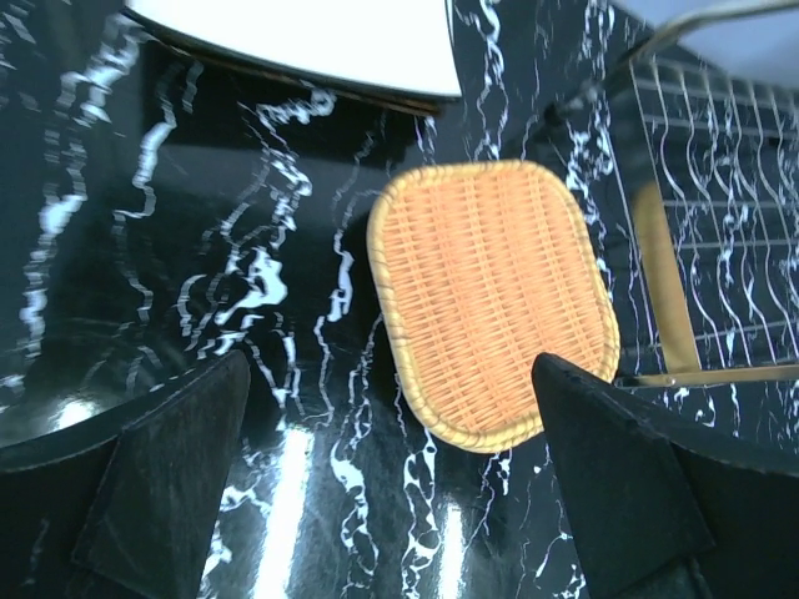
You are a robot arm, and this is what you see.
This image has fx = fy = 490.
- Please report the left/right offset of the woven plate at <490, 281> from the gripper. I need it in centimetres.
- I'd say 6.9 centimetres right.
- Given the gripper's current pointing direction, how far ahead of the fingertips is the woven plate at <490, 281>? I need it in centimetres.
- 17.4 centimetres from the fingertips.
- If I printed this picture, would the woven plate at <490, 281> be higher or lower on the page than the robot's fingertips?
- The woven plate at <490, 281> is higher in the picture.
